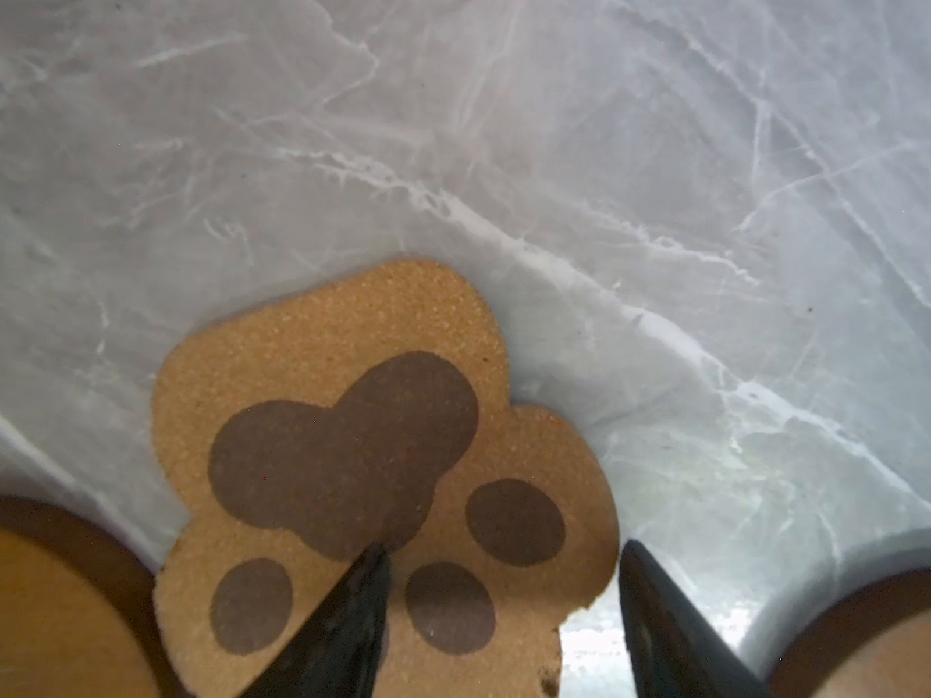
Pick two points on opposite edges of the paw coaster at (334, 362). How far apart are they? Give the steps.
True size: about 11.0 cm
Opposite edges: (166, 478), (606, 478)
Apparent size = 606 - 166 = 440 px
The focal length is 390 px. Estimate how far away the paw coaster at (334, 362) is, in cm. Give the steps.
Distance from the camera = focal length * true size / apparent size = 390 * 11.0 / 440 = 9.8 cm
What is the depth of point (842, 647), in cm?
9.5
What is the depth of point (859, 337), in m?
0.100
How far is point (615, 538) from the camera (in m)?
0.096
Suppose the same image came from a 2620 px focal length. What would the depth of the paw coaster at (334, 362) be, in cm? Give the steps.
Distance from the camera = focal length * true size / apparent size = 2620 * 11.0 / 440 = 65.5 cm
